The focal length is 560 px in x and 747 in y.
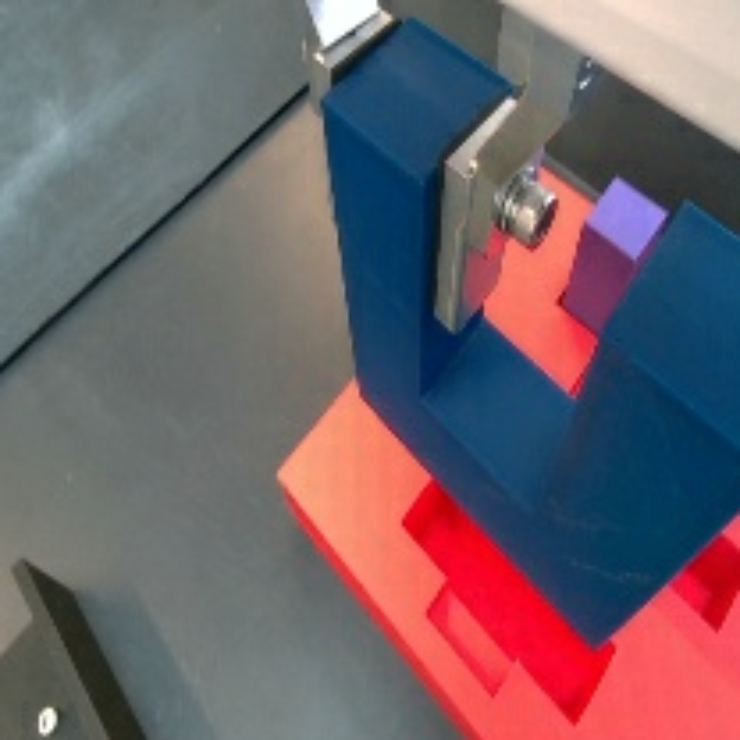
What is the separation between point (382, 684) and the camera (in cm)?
30.3

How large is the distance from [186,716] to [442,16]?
0.467 m

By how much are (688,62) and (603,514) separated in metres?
0.083

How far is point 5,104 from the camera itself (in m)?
0.401

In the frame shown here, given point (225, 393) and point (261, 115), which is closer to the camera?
point (225, 393)

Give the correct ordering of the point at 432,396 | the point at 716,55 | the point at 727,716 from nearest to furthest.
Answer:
the point at 716,55 < the point at 432,396 < the point at 727,716

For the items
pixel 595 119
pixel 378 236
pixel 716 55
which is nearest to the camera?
pixel 716 55

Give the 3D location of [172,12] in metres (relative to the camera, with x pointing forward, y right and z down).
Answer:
(0.444, -0.159, -0.217)

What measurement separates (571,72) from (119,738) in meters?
0.292

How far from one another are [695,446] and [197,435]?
328mm

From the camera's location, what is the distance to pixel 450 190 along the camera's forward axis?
0.115 metres

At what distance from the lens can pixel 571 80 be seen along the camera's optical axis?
0.094 meters

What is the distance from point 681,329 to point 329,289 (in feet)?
1.070

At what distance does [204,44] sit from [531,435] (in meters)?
0.408

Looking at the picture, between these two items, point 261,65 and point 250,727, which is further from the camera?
point 261,65

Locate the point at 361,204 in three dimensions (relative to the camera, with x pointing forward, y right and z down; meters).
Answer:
(0.132, -0.002, -0.030)

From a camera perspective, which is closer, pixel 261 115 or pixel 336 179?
pixel 336 179

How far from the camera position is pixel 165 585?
0.335 meters

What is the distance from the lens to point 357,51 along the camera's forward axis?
0.128 metres

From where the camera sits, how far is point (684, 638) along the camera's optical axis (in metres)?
0.248

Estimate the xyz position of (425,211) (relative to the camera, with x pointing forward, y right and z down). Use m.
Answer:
(0.116, 0.012, -0.025)

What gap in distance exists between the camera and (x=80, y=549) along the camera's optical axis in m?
0.348

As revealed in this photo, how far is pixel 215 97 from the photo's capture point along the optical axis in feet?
1.507
